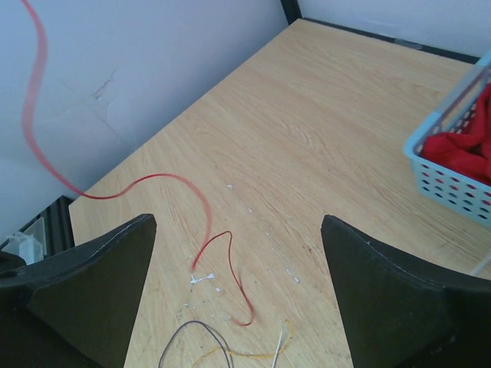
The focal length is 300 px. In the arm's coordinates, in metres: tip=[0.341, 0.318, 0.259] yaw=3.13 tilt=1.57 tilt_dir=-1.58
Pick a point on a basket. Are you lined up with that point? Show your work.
Basket: pixel (464, 195)
Going straight down, the gripper lands at: (341, 334)
Error right in the picture: about 0.153 m
Error up in the picture: about 0.101 m
Picture right, in the arm's axes = (cos(yaw), sin(yaw)) = (cos(3.13), sin(3.13)) = (-1.000, 0.012)
Picture up, in the arm's axes = (-sin(yaw), cos(yaw)) = (-0.012, -1.000)
Move = error right * picture right + error up * picture up = 0.153 * (-1.000, 0.012) + 0.101 * (-0.012, -1.000) = (-0.154, -0.099) m
Target = tip + move = (0.341, 0.318) + (-0.154, -0.099) = (0.187, 0.219) m
Length of the move = sqrt((-0.154)^2 + (-0.099)^2) = 0.183 m
Lined up (within 0.02 m)? 0.183 >= 0.02, so no
